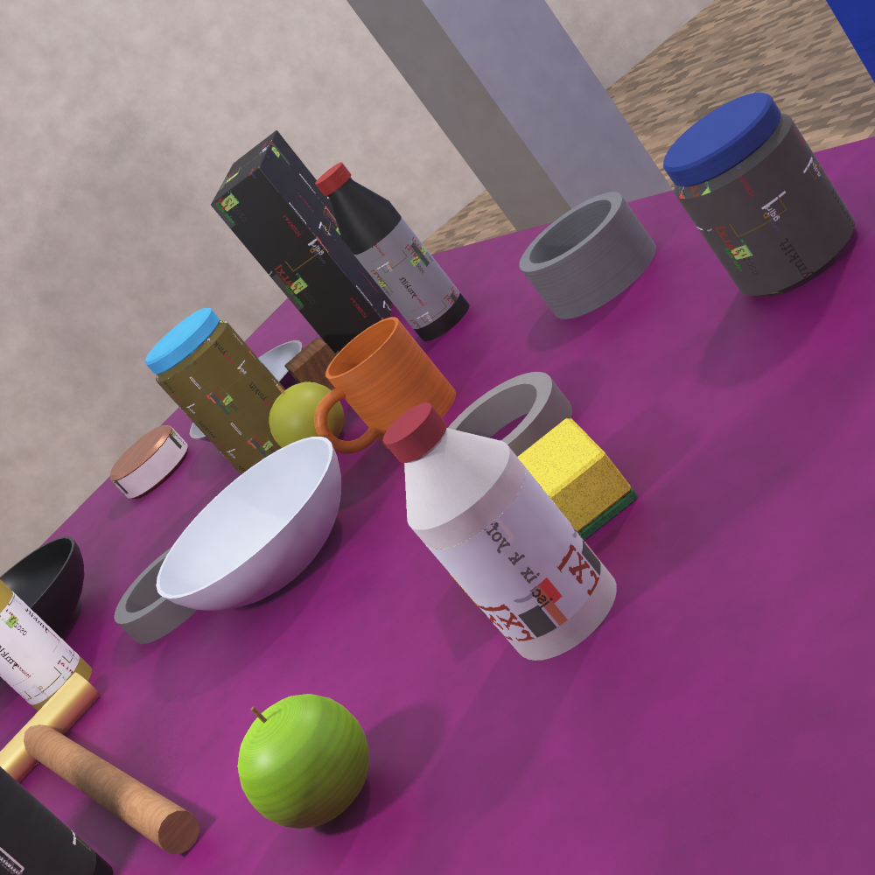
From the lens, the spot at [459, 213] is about 4.08 meters away.
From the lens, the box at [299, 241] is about 1.28 meters away.
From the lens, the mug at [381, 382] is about 1.03 meters away.
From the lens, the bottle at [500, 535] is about 0.66 meters away.
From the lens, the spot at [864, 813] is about 0.48 meters away.
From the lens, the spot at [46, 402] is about 3.95 meters away.
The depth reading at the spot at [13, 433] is 3.96 meters.
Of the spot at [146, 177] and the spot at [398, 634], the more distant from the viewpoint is the spot at [146, 177].
